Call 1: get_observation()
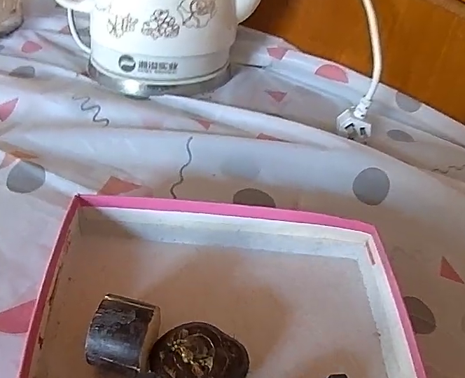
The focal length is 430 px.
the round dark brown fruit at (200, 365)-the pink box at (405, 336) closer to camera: The round dark brown fruit
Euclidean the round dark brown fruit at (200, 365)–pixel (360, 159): 0.221 m
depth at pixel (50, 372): 0.181 m
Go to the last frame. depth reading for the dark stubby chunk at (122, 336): 0.172 m
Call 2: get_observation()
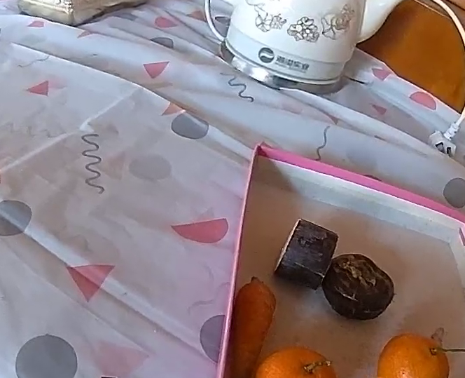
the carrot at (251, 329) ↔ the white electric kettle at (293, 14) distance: 0.346 m
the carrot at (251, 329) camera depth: 0.205 m
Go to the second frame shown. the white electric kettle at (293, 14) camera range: 0.430 m
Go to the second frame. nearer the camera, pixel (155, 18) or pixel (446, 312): Pixel (446, 312)
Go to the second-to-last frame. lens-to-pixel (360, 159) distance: 0.335 m
